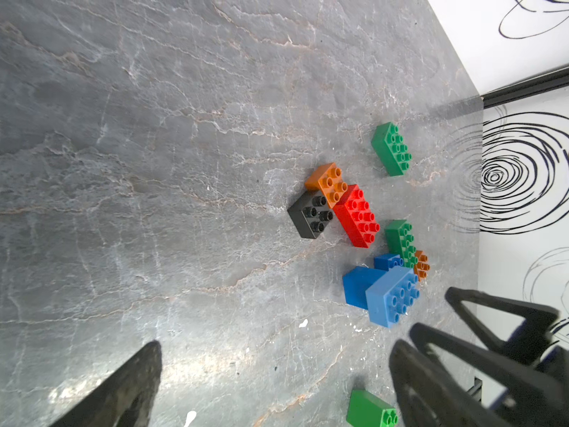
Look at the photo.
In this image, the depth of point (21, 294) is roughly 11.1 cm.
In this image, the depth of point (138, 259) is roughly 14.4 cm.
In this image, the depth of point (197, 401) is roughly 16.6 cm.
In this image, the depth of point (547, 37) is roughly 55.6 cm.
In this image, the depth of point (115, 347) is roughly 13.5 cm.
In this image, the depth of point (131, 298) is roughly 14.1 cm.
